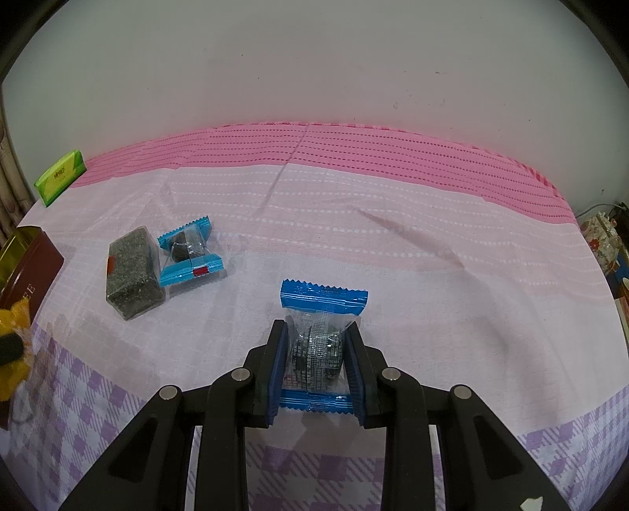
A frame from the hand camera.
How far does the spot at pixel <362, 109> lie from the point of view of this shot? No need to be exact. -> Around 27 cm
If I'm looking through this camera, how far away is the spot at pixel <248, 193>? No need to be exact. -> Around 17 cm
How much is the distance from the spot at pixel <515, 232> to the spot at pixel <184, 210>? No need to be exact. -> Around 27 cm
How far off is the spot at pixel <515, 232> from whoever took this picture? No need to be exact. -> Around 15 cm
